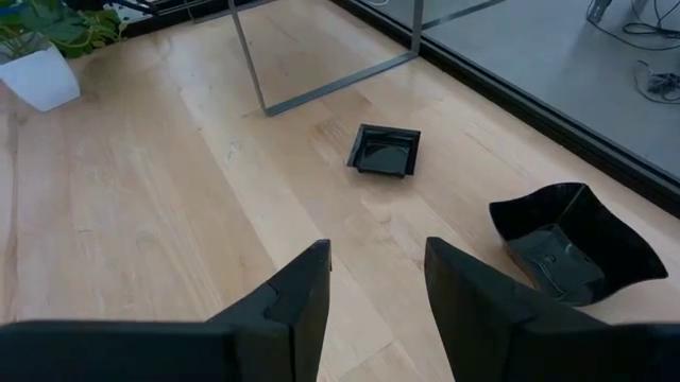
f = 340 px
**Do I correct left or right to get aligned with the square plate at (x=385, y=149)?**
right

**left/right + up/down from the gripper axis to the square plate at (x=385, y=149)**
right 3.2 cm and down 2.4 cm

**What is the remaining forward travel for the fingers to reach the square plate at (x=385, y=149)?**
24.2 cm

